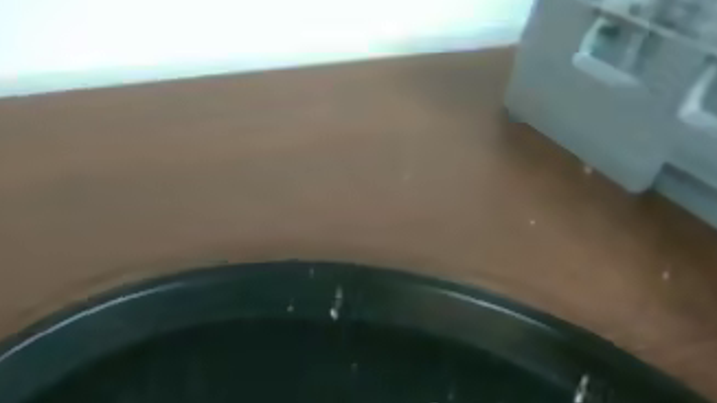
What is the depth value of pixel (562,178) (mm)?
512 mm
Compare pixel (446,84) with pixel (533,196): which one is closer to the camera?
pixel (533,196)
Of pixel (503,123) and pixel (108,340), which has the smaller depth?
pixel (108,340)
Is pixel (196,200) out past 200 mm from the camera? Write 1 for yes and 0 for no.
1
Looking at this photo, what's the depth of pixel (369,36) (mm)?
668 mm
Give an estimate of the distance between pixel (533,196) and pixel (369,36). (in mm)
255 mm
Roughly how far is pixel (446,84) from pixel (108,340) in the actual scene (mm)?
406 mm
